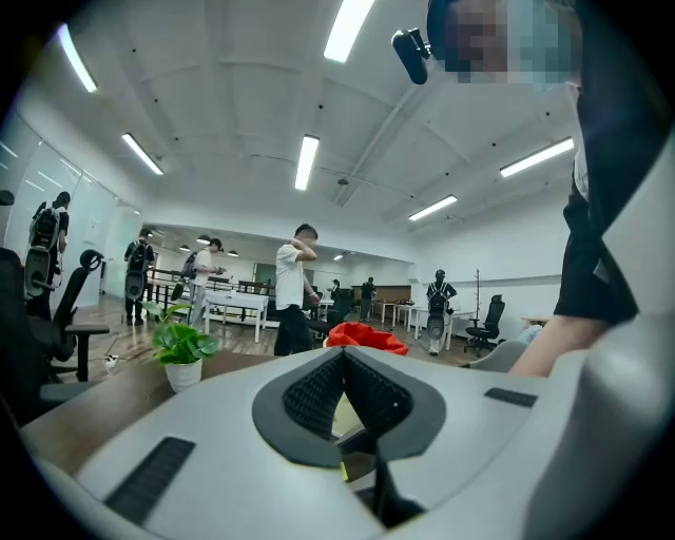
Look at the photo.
distance camera to the spot at (266, 131) (centimetres): 215
the spot at (199, 348) vs the spot at (400, 209) farther: spot at (400, 209)
the spot at (244, 303) camera range (centimetres): 235
the spot at (276, 167) observed depth (centimetres): 302
range to the spot at (464, 242) (centimetres): 333
distance from camera to the spot at (273, 334) (centimetres): 291
